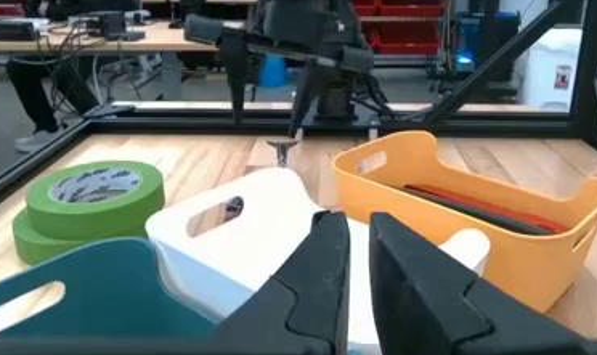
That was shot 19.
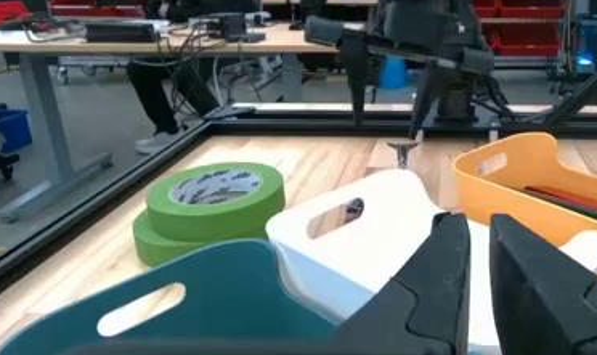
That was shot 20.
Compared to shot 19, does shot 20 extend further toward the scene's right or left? Left
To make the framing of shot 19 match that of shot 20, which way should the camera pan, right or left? Left
